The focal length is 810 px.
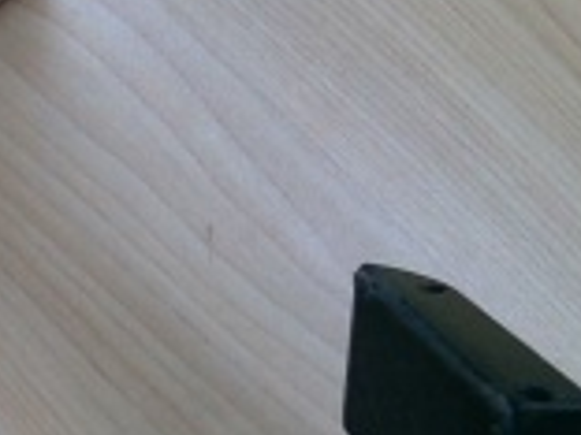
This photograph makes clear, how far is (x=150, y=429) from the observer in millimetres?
209

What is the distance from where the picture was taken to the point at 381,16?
10.06 inches

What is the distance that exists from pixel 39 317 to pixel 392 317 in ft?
0.46

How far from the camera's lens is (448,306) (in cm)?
9.5

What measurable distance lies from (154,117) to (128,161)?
15 mm

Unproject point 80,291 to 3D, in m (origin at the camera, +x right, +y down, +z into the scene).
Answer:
(-0.057, 0.020, 0.215)

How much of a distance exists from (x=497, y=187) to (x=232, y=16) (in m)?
0.09

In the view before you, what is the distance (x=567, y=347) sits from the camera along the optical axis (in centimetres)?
23.9

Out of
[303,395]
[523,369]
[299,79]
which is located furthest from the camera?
[299,79]

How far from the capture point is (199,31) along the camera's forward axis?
0.24 metres

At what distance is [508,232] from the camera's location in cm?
24.5

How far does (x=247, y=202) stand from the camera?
232mm

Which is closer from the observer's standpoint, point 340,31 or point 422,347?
point 422,347

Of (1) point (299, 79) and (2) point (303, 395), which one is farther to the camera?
(1) point (299, 79)

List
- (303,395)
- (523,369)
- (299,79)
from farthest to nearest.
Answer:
(299,79) → (303,395) → (523,369)

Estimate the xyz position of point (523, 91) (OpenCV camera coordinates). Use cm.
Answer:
(6.4, -3.6, 25.8)

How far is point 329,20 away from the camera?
0.25 m

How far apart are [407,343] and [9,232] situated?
0.15m

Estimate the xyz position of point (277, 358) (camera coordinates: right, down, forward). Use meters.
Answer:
(-0.004, 0.038, 0.221)

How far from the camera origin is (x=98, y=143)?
0.23 m

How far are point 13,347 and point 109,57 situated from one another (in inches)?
3.51

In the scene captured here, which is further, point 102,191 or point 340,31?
point 340,31

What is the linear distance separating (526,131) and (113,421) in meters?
0.14
